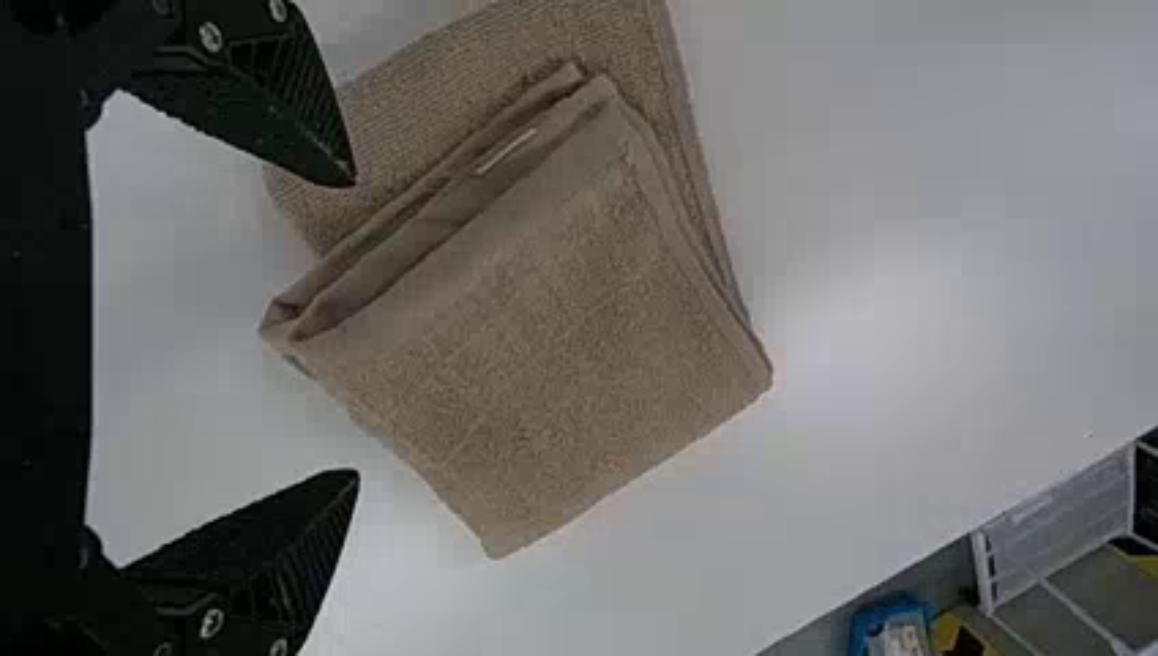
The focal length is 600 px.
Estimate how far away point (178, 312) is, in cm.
25.1
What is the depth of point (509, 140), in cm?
24.9
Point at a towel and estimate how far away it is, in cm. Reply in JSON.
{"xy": [512, 315], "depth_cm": 26.4}
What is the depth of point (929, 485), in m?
0.419
